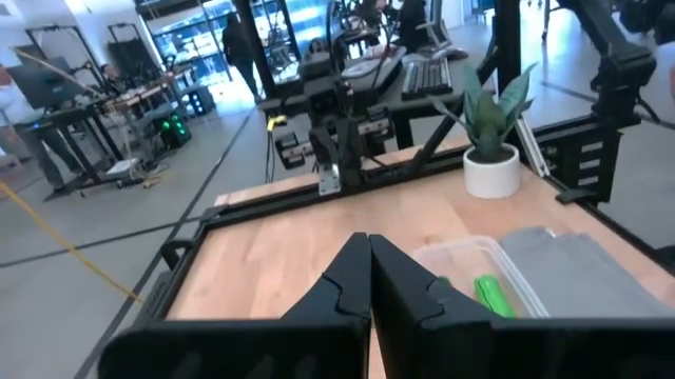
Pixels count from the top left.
is the point at (104, 272) further away than 54 inches from cam
Return a boolean. Answer: True
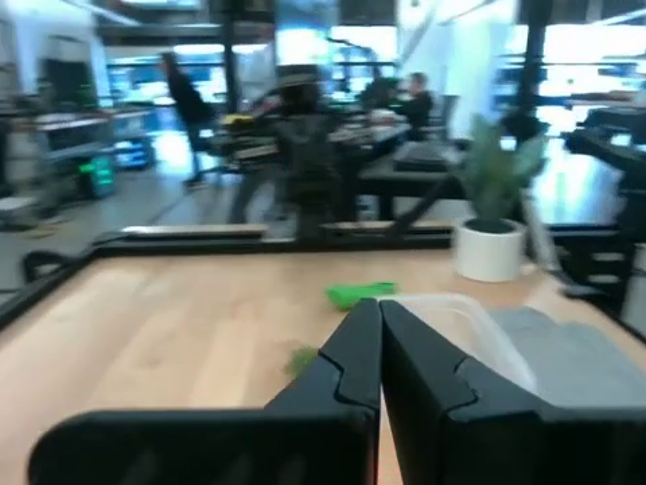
is the point at (474, 150) further away than 50 inches from cam
Return a boolean. Answer: False
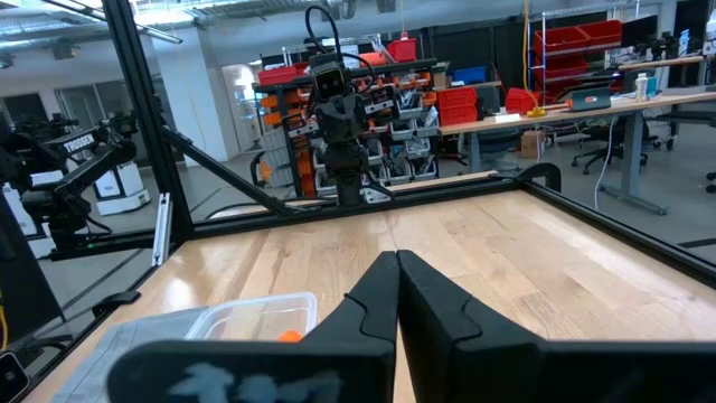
is the point at (231, 44) further away than 90 inches from cam
Return a boolean. Answer: True
